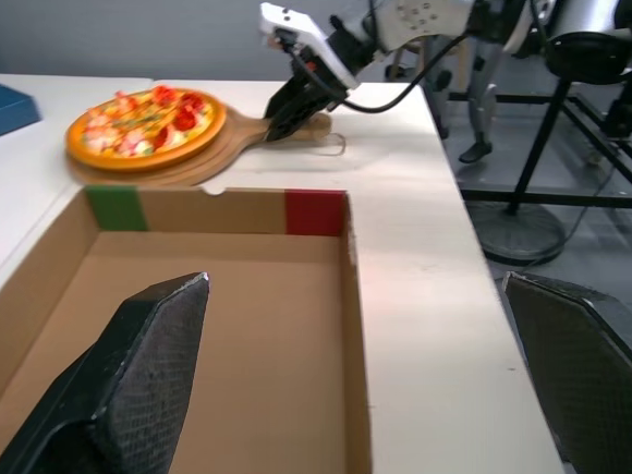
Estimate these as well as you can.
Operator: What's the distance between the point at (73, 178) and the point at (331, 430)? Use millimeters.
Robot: About 354 millimetres.
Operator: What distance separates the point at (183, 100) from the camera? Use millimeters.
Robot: About 473 millimetres.
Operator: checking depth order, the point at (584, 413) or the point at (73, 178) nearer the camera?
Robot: The point at (584, 413).
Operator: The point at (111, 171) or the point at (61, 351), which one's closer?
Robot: The point at (61, 351).
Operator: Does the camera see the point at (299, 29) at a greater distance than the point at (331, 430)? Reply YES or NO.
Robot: YES.
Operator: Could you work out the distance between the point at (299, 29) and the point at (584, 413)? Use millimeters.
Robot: About 391 millimetres.
